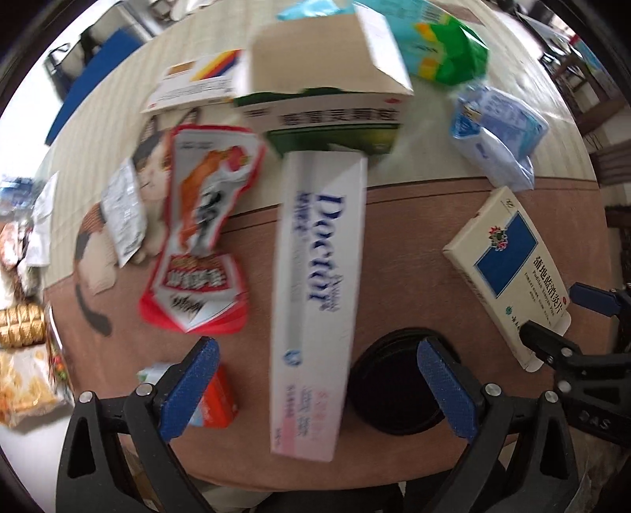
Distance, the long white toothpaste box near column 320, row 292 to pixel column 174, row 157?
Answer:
~16.7 centimetres.
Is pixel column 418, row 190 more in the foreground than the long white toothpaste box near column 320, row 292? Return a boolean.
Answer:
False
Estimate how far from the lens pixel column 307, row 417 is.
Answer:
~13.1 centimetres.
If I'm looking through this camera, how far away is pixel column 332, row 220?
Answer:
~12.5 centimetres.
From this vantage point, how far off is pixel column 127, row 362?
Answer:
~20.0 centimetres.
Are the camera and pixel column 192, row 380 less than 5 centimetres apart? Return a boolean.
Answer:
False
